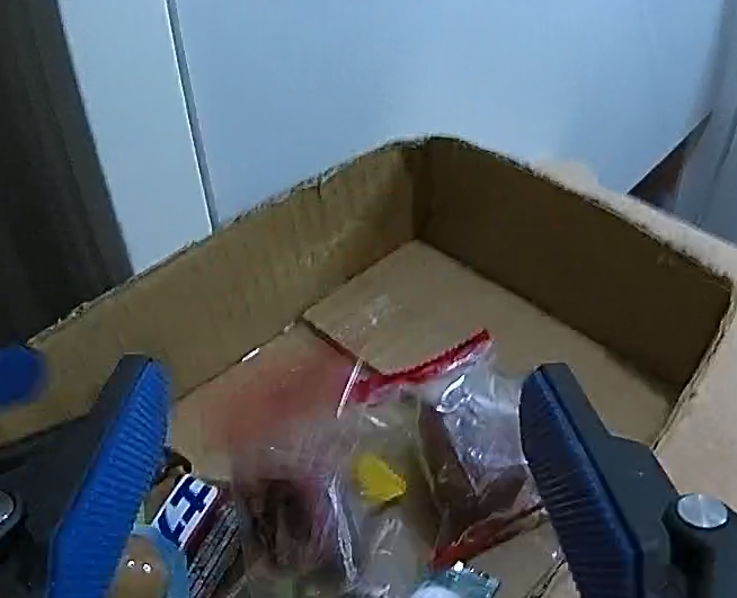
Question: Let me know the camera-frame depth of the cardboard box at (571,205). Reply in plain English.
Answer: Estimated at 0.272 m.

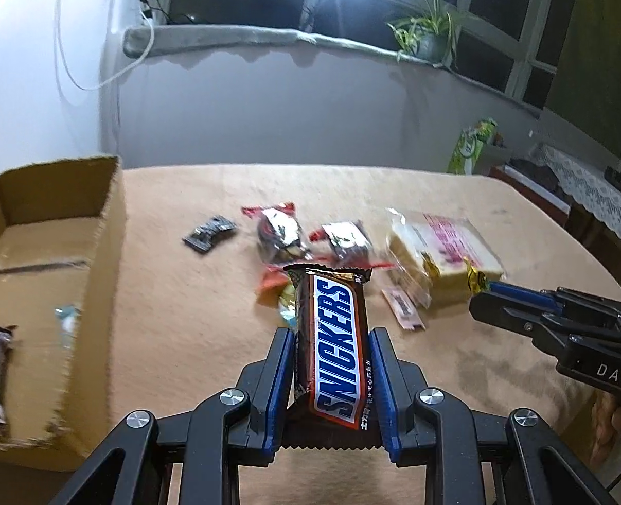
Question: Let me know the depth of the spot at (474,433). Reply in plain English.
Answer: Estimated at 0.058 m.

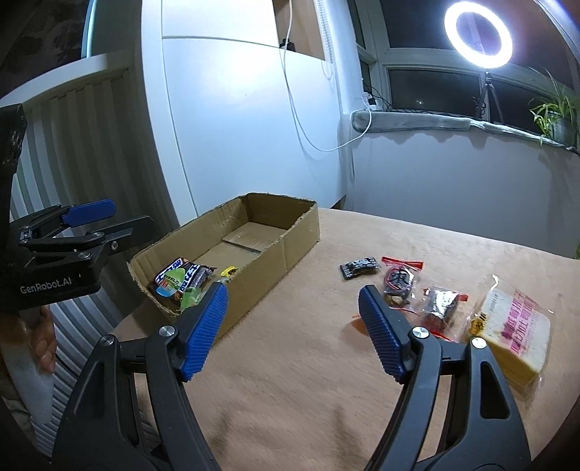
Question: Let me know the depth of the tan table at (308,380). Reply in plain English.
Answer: Estimated at 0.162 m.

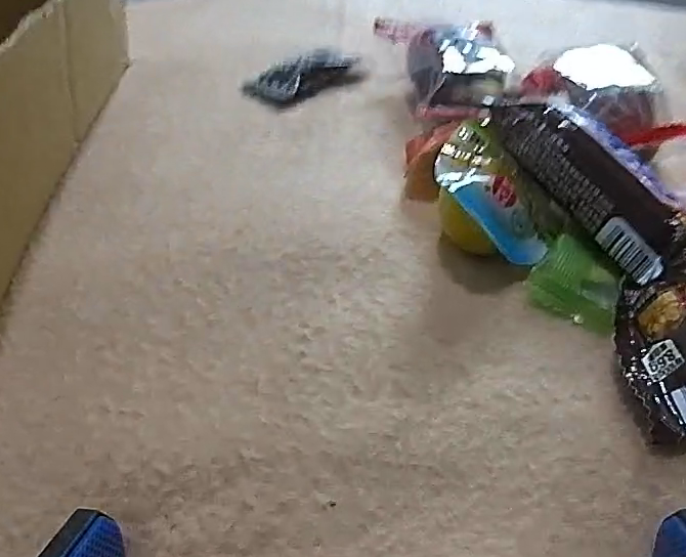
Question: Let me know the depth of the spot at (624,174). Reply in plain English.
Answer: Estimated at 0.149 m.

